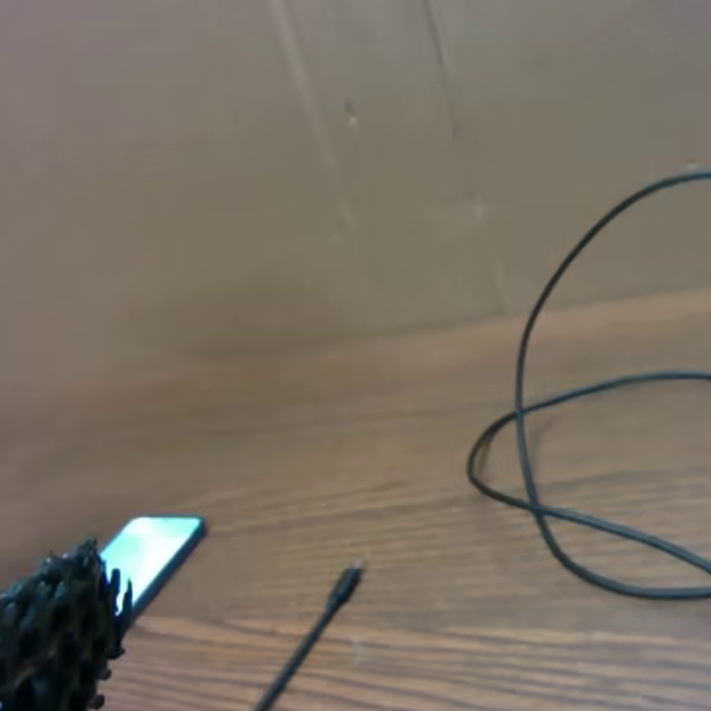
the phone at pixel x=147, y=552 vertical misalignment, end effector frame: 25 cm down
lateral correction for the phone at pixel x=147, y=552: 22 cm left
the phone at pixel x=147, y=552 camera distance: 45 cm
